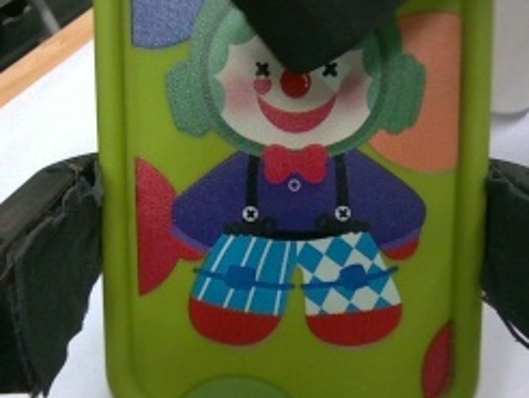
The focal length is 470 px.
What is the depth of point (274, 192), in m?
0.084
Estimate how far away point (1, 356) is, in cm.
6.5
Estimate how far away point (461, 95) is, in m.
0.084
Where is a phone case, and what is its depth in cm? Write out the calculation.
Location: (295, 194)
Opposite edges: (102, 167), (484, 167)
Size in the image = 484 - 102 = 382 px
Actual size ≈ 6.9 cm
Depth = focal length · actual size / size in the image = 470 · 6.9 / 382 = 8.5 cm
